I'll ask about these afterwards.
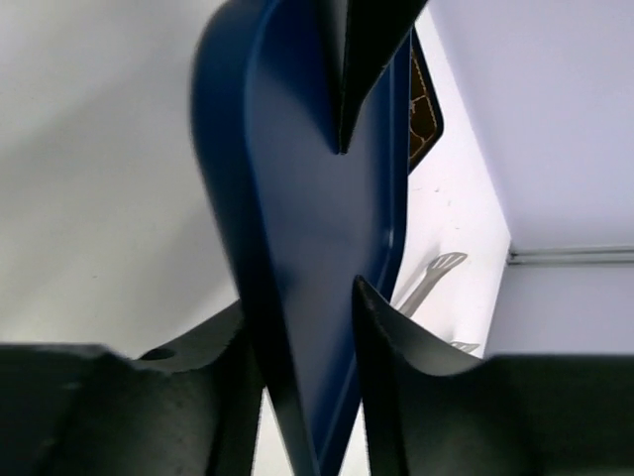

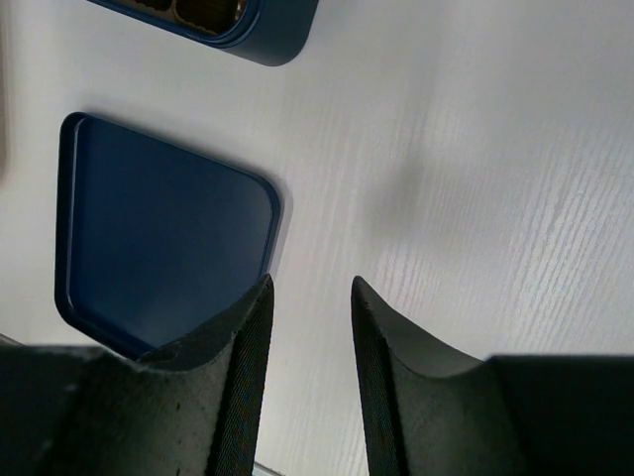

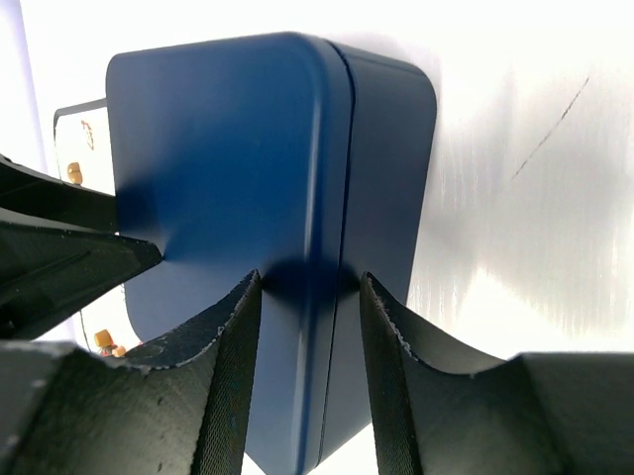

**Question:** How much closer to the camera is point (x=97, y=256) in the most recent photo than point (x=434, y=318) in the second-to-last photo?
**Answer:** 0.031 m

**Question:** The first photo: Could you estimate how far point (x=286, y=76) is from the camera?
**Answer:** 0.101 m

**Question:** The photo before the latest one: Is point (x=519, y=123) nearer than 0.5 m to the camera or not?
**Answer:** Yes

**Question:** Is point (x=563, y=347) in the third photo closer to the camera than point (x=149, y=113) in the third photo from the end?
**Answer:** Yes

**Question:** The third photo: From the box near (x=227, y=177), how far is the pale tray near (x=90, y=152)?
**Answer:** 0.393 m

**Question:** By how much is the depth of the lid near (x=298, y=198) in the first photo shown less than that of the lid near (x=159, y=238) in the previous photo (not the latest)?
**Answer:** 0.173 m

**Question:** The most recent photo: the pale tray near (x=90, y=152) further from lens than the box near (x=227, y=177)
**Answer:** Yes

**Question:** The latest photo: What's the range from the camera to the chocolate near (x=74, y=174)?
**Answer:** 0.495 m

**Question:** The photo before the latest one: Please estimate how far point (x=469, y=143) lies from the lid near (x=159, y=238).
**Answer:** 0.222 m

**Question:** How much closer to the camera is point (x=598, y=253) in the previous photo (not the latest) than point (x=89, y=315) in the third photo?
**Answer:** 0.389 m

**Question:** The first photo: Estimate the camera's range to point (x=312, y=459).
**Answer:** 0.129 m

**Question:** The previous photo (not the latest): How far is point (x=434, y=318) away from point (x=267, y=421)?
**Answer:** 0.156 m

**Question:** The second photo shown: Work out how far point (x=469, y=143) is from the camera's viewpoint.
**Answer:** 0.198 m

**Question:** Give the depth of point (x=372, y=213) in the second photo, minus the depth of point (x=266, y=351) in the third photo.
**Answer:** 0.070 m

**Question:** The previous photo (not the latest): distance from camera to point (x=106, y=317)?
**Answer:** 0.334 m

